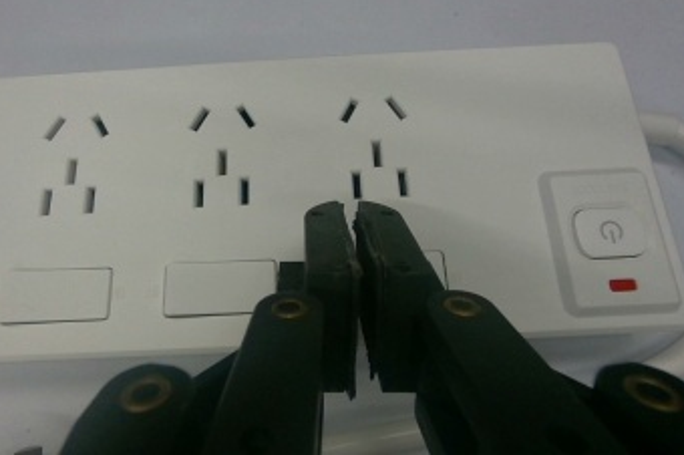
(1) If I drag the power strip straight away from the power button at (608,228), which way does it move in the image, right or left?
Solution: left
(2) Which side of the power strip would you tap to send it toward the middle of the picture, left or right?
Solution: left
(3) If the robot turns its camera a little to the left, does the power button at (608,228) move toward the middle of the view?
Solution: no
